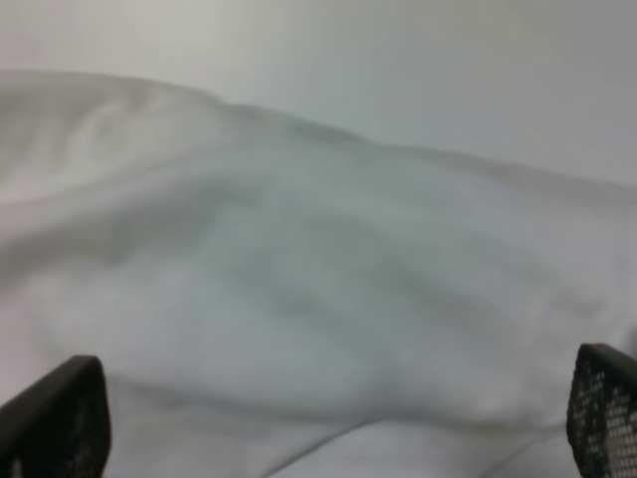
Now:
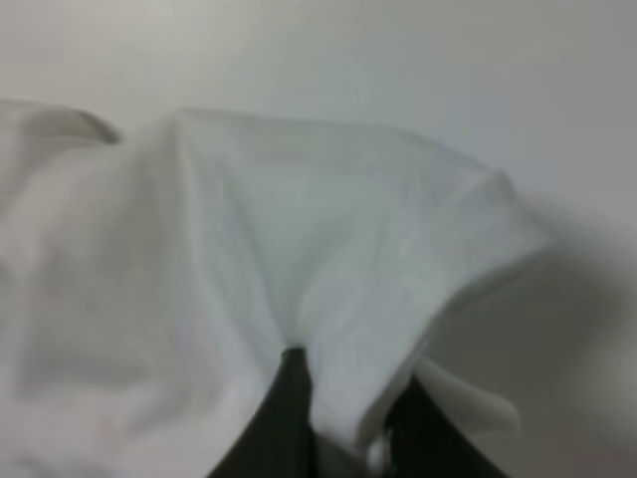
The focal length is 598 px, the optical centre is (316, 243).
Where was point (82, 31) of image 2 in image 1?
[226, 25]
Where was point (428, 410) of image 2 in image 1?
on the gripper
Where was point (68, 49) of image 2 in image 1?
[216, 37]
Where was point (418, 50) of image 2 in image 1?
[465, 31]
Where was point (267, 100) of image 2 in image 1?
[357, 68]
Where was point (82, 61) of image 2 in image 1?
[225, 45]
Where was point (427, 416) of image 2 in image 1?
on the gripper
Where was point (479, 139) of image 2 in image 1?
[508, 91]
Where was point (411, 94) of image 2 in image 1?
[460, 61]
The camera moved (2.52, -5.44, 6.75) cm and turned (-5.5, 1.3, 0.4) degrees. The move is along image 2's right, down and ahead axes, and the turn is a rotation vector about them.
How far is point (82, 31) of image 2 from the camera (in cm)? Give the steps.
Match in image 1: (226, 25)
Lens distortion: small
Without the rotation = (226, 25) rotated by (5.5, -1.3, -0.4) degrees = (206, -43)
Parallax in x = 206 − 82 = 124 px
Pixels from centre = 206 − 316 = -110 px
Depth = (focal length × move right − pixels from centre × move ahead) ÷ parallax = (598 × 2.52 − (-110) × 6.75) ÷ 124 = (1506.96 − (-742.5)) ÷ 124 = 2249.46 ÷ 124 = 18.1 cm
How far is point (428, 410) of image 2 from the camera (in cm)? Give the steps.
Match in image 1: it moves with the camera, so can't triangulate
Estimated depth ≈ 9.2 cm
